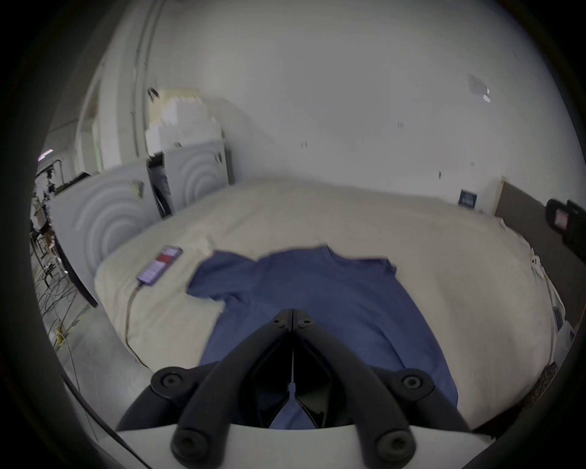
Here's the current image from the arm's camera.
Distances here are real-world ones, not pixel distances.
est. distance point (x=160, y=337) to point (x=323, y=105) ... 132.6 centimetres
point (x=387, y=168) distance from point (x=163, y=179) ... 136.6 centimetres
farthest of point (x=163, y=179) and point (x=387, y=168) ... point (x=387, y=168)
